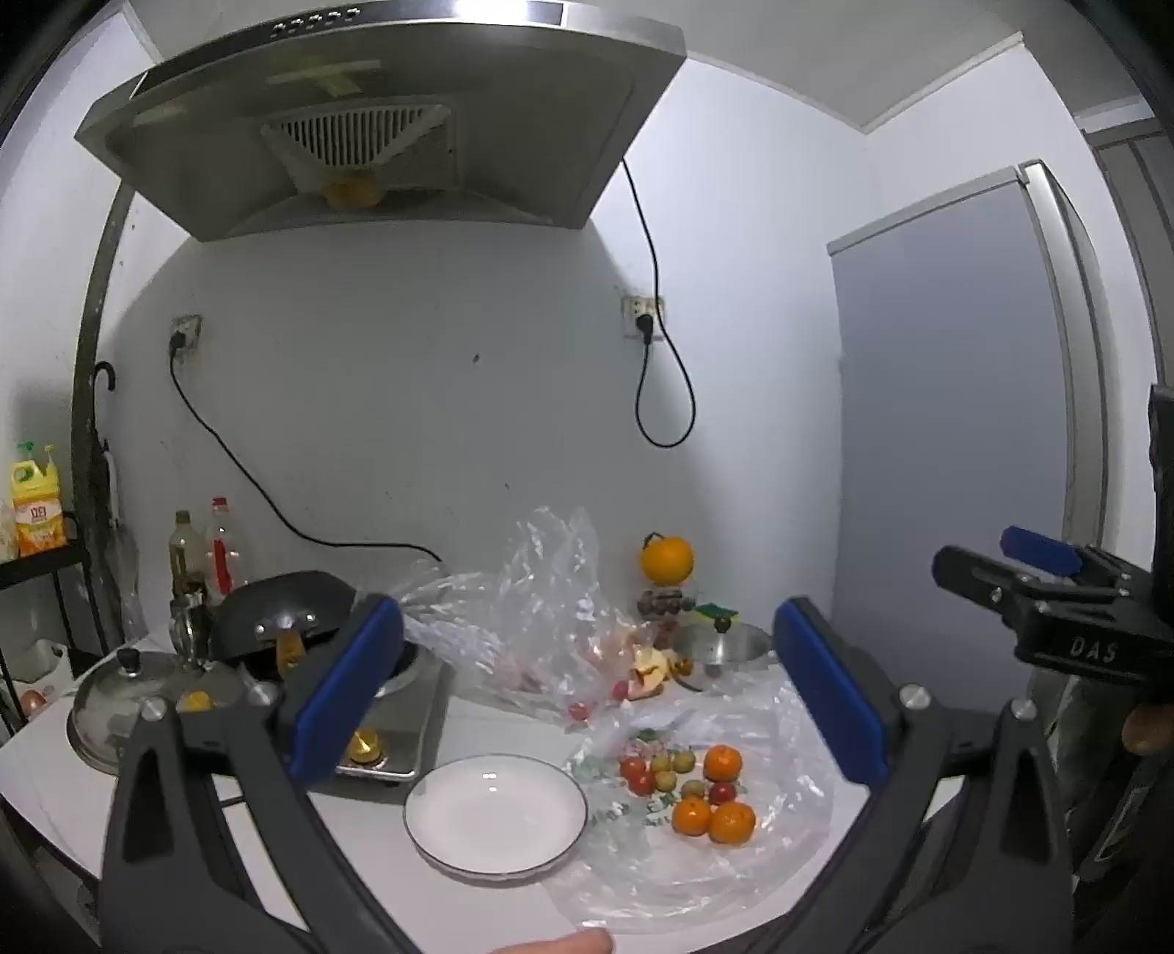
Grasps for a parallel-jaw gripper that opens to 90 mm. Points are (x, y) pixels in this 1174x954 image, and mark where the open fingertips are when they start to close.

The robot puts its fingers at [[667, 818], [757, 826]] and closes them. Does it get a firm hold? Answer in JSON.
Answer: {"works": true}

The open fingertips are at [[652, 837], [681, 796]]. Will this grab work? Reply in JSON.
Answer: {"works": false, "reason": "slips"}

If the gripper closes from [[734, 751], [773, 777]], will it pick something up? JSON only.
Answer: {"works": false, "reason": "slips"}

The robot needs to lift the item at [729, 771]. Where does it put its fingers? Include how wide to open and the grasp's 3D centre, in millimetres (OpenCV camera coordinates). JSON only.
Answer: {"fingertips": [[699, 748], [748, 783]], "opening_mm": 85, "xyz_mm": [157, 329, 413]}

